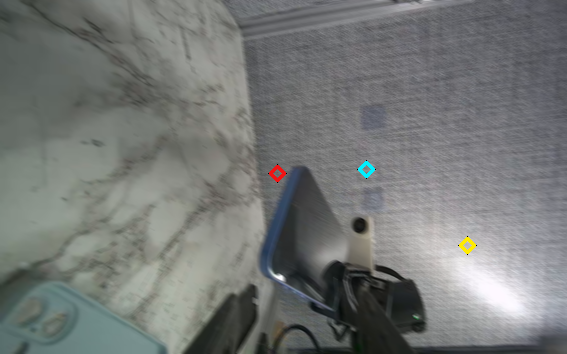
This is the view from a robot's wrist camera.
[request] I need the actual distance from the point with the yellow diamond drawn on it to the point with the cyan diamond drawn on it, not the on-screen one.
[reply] About 38.6 centimeters
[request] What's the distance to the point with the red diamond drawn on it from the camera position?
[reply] About 69.5 centimeters
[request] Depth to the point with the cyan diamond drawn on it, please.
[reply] About 65.5 centimeters
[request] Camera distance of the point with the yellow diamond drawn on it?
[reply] About 63.7 centimeters
